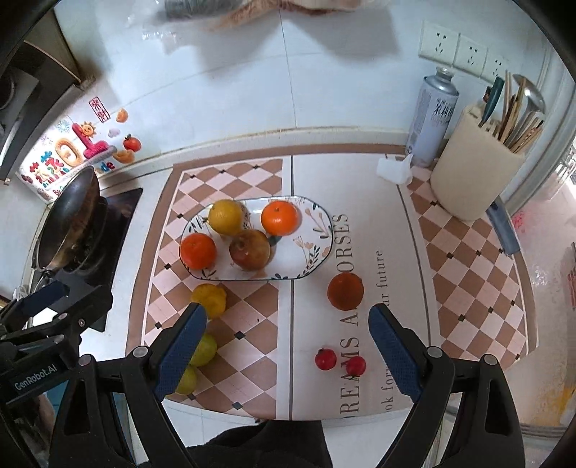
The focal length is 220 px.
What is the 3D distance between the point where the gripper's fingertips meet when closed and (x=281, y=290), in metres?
0.224

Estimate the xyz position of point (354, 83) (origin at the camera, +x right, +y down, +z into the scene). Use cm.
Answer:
(13.7, -32.6, 34.7)

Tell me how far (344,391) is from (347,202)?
33.2cm

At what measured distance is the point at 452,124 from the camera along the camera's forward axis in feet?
1.125

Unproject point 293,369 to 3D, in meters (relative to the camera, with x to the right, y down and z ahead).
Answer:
(0.010, 0.184, 0.293)

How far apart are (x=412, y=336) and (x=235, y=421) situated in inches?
47.06

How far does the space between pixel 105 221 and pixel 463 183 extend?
79.2 cm

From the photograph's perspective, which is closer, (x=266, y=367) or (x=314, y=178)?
(x=266, y=367)

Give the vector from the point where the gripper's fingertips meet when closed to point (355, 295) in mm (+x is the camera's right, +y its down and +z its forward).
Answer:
(93, 33, 160)

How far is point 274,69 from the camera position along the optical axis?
327mm

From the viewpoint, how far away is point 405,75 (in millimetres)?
305

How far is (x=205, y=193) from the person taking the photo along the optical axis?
468mm

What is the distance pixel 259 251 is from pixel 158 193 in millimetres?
368

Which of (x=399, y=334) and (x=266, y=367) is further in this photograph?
(x=266, y=367)

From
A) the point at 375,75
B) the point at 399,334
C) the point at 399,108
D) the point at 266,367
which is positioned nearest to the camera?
the point at 399,334

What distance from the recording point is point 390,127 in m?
0.441

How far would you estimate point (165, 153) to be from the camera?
50.6 centimetres

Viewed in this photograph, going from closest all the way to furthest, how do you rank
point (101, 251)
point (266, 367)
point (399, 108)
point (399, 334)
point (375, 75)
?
point (399, 334)
point (266, 367)
point (375, 75)
point (399, 108)
point (101, 251)

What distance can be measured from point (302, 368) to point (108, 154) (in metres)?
0.735

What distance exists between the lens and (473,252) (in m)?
0.327

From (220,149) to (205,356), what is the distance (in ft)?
1.507

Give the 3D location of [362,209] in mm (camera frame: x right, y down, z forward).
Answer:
(143, -67, 400)

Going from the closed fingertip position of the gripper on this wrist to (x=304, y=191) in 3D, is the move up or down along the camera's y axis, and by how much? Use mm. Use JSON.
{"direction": "up", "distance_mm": 143}

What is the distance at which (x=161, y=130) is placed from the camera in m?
0.436

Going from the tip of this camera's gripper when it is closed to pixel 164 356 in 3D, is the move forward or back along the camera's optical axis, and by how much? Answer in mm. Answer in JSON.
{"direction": "back", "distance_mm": 60}

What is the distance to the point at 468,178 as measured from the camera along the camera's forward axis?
287 mm

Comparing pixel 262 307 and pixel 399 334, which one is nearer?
pixel 399 334
